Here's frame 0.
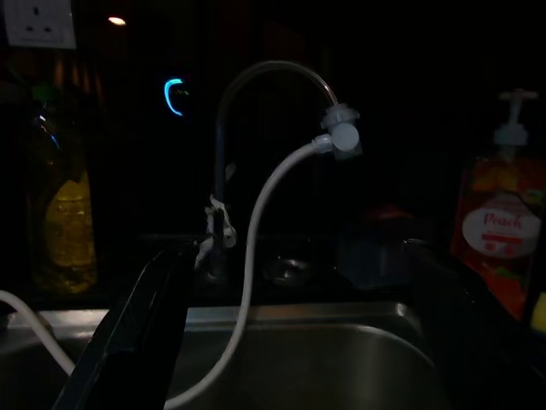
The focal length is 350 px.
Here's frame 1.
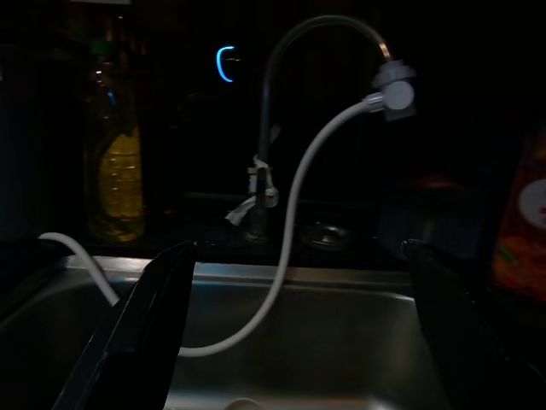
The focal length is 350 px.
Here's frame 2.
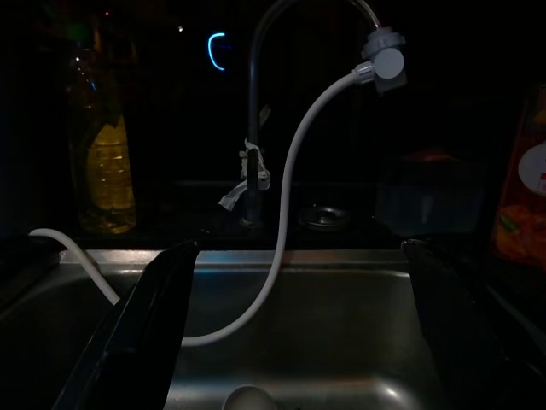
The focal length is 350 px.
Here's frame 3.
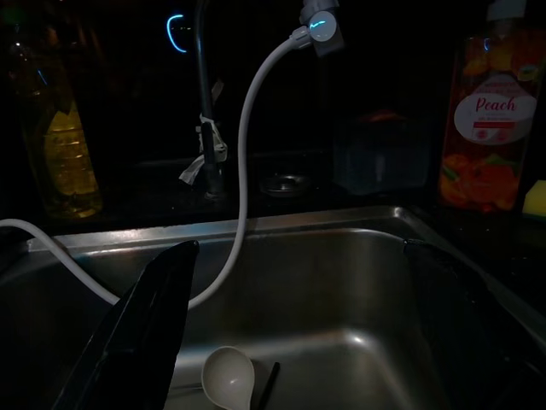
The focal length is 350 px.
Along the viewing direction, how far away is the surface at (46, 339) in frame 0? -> 391mm
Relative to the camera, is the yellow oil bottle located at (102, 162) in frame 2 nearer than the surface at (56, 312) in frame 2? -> Nope
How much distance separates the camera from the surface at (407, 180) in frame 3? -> 505mm
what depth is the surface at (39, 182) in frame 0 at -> 429mm
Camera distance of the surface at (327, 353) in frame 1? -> 472mm
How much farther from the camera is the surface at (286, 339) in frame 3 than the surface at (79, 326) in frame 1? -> 99mm
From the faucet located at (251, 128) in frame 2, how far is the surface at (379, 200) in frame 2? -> 209mm
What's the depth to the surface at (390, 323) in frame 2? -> 454mm
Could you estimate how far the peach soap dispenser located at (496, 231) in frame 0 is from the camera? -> 400mm
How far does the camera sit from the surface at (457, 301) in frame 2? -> 78mm
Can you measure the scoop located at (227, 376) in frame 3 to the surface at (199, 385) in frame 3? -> 40mm
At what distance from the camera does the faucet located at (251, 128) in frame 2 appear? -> 448mm
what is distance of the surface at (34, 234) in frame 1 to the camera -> 446mm
